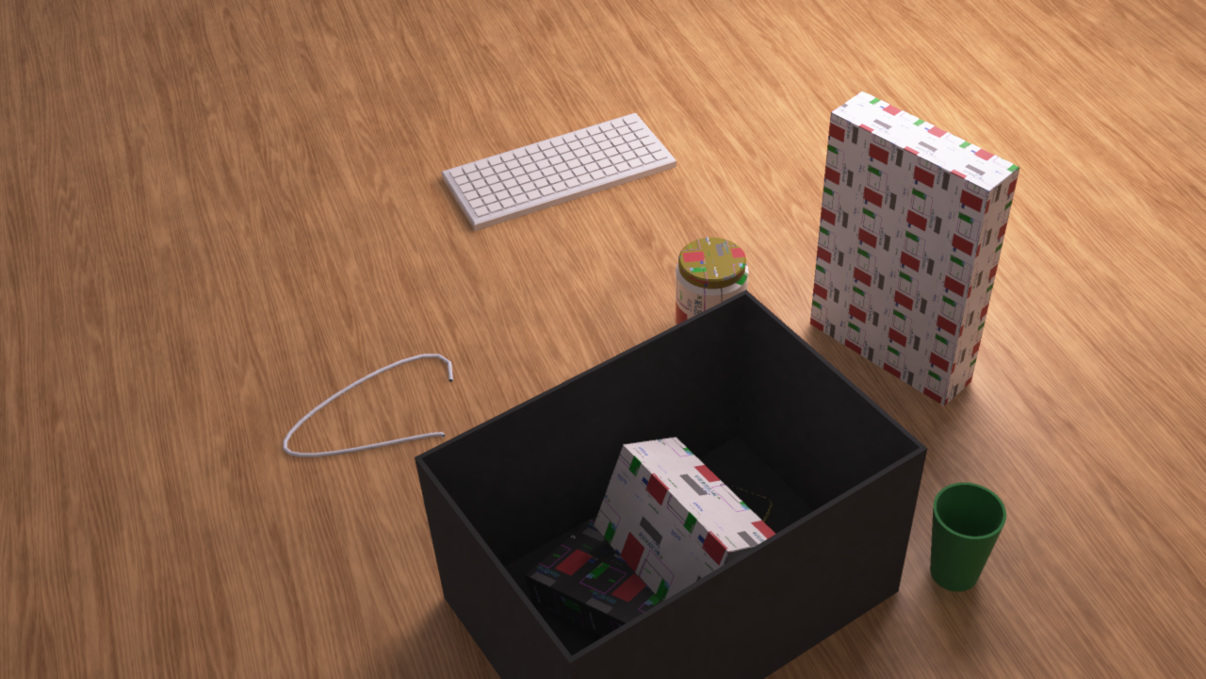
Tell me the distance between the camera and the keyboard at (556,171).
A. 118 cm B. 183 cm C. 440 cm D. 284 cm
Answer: B
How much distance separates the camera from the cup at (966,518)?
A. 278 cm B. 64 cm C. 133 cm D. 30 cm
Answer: C
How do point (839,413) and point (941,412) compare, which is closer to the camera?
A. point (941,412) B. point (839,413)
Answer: B
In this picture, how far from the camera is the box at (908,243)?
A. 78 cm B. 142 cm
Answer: B
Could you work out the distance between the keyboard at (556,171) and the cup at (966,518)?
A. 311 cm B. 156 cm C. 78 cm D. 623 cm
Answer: C
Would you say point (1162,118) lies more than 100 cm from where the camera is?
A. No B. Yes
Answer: B
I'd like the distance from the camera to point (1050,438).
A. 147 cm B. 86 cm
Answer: A
